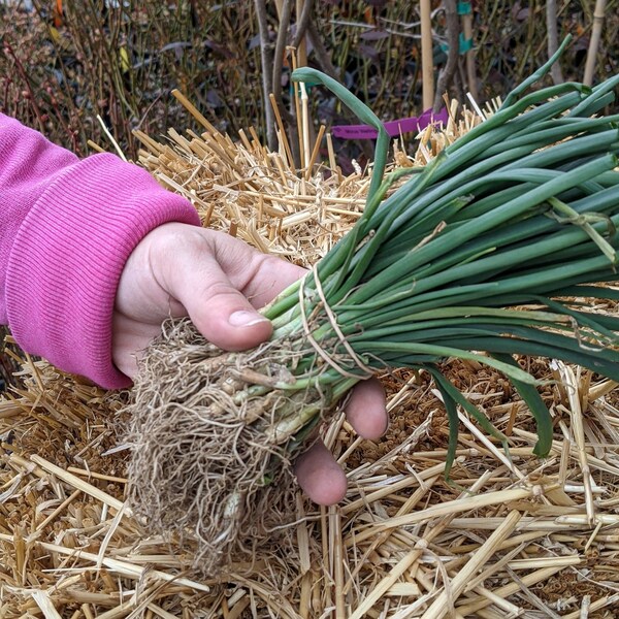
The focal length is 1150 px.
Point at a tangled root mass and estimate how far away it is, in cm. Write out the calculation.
Location: (214, 443)
Edge pixels: (187, 319), (212, 573)
Size in the image = sqrt((212 - 187)^2 + (573 - 319)^2) = 255 px
True size ≈ 11.2 cm
Distance = focal length * true size / size in the image = 1150 * 11.2 / 255 = 50.5 cm
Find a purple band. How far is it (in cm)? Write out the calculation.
Location: (391, 126)
Edge pixels: (333, 135), (448, 117)
Size in the image = sqrt((448 - 333)^2 + (135 - 117)^2) = 116 px
True size ≈ 7.5 cm
Distance = focal length * true size / size in the image = 1150 * 7.5 / 116 = 74.4 cm
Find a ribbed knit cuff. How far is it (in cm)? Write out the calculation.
Location: (83, 261)
Edge pixels: (45, 356), (120, 160)
Size in the image = sqrt((120 - 45)^2 + (356 - 160)^2) = 210 px
True size ≈ 10.5 cm
Distance = focal length * true size / size in the image = 1150 * 10.5 / 210 = 57.5 cm
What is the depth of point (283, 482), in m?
0.523
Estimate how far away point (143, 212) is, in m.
0.567
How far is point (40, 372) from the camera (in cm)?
65.5
